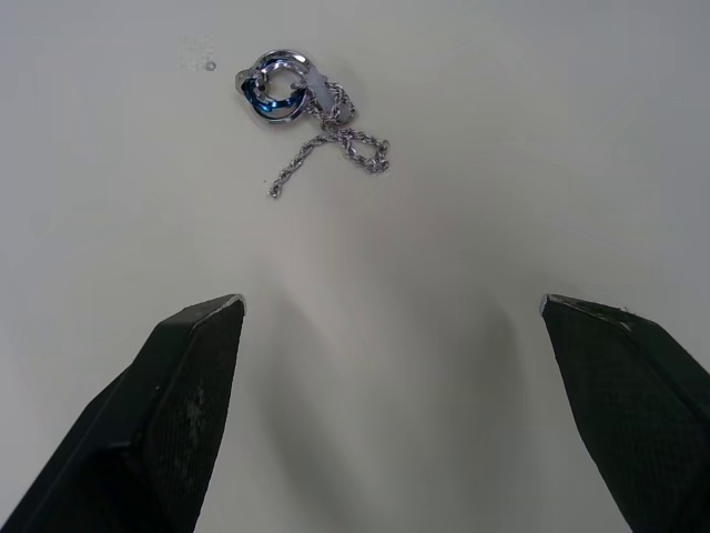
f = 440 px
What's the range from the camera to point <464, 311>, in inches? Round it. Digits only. 5
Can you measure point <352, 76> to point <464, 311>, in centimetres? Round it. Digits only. 8
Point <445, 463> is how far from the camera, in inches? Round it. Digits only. 5
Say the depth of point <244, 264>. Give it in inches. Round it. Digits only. 5
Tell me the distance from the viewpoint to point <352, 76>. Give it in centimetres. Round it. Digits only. 14
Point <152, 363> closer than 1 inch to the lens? no
